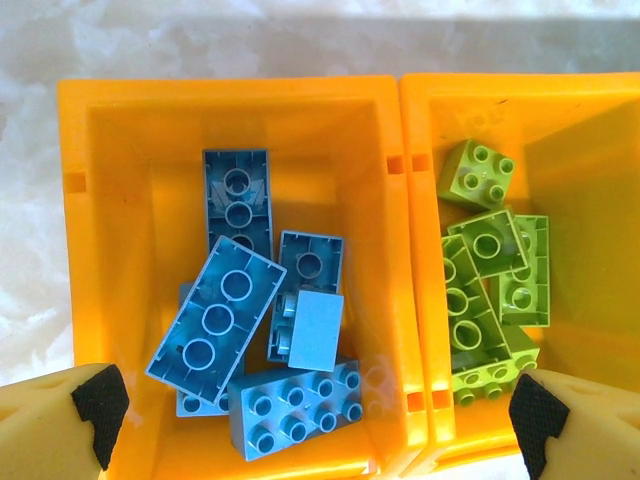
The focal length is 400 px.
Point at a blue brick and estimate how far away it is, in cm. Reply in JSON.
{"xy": [285, 407], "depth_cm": 17.7}
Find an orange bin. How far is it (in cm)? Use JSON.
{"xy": [134, 137], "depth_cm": 16.3}
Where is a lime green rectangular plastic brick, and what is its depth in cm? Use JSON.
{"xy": [474, 180], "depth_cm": 21.1}
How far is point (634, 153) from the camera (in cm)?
17.4
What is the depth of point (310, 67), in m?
0.223
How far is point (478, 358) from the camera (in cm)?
18.0
